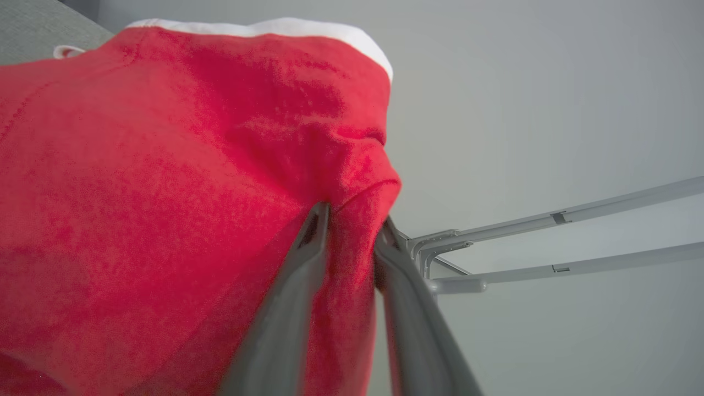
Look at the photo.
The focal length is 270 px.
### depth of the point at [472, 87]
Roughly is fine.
~18 inches

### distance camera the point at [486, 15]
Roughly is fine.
~15 inches

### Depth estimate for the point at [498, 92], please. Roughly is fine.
~18 inches

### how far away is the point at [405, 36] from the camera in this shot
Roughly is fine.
~17 inches

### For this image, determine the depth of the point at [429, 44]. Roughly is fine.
~17 inches

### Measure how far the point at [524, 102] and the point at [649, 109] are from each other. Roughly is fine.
~7 inches

